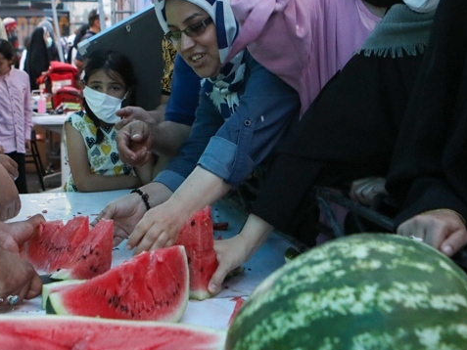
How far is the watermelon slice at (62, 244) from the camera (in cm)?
242.4
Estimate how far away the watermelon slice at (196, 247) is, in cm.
222.5
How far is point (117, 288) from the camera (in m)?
1.97
